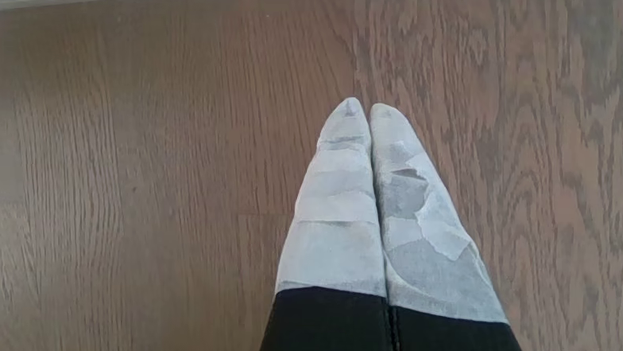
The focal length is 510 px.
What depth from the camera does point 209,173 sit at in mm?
531

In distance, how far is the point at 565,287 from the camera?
45.2cm

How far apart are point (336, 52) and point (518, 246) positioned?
0.24 m

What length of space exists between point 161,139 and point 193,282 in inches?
6.28

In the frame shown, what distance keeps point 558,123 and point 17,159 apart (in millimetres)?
581

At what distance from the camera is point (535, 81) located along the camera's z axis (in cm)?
42.3

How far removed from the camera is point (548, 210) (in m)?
0.44

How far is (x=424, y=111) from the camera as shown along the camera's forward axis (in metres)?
0.45

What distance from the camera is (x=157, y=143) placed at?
541mm

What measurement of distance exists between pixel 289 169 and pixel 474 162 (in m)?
0.17

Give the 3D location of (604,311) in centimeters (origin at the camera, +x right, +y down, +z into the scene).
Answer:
(25.7, 11.9, 44.7)

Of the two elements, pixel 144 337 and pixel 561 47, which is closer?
pixel 561 47

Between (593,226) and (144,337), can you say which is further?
(144,337)

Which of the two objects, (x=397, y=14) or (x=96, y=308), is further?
(x=96, y=308)

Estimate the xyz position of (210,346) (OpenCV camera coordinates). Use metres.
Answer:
(-0.111, 0.188, 0.576)

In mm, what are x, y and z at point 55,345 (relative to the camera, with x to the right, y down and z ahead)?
(-316, 209, 643)

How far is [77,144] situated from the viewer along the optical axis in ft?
1.87

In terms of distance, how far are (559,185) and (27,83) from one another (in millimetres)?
564

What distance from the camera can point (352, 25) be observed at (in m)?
0.46

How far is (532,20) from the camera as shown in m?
0.41

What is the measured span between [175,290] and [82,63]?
0.877 ft
